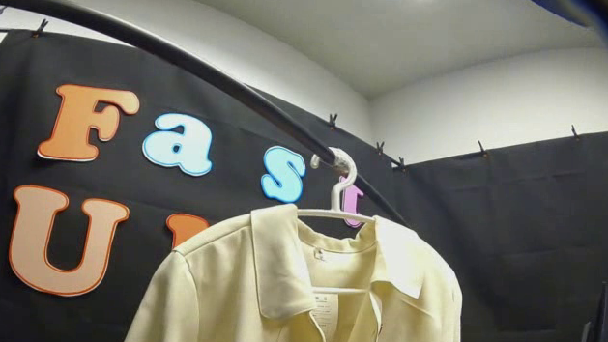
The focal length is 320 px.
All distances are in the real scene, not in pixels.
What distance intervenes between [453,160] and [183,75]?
1.432 m

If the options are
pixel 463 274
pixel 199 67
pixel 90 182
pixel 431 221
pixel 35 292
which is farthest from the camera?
pixel 431 221

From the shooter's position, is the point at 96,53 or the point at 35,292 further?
the point at 96,53

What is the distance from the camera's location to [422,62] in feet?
7.501

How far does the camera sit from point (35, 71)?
27.18 inches

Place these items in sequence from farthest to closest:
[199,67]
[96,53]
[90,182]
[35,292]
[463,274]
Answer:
[463,274], [96,53], [90,182], [35,292], [199,67]

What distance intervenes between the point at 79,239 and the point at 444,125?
2.266 meters

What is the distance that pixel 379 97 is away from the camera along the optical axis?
268.2cm

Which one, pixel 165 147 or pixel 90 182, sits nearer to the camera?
pixel 90 182

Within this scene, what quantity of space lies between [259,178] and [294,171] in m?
0.173

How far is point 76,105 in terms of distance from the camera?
75.8 cm

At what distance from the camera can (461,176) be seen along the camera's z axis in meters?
1.543

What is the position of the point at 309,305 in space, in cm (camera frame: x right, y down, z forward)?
(1.0, 13.7, 25.9)

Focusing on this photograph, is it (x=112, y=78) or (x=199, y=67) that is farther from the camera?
(x=112, y=78)

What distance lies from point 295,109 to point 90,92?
807mm

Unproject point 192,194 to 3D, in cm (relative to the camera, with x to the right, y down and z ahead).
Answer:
(-33.9, 7.7, 90.4)

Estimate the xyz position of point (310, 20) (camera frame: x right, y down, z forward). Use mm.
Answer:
(125, -1143, 1854)

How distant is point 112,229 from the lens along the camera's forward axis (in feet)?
2.274

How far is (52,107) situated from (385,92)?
2.473 m

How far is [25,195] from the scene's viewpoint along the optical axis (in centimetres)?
57.7

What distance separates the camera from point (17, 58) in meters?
0.669

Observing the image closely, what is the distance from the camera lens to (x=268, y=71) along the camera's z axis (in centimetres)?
162.7

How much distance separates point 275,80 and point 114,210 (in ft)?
3.936
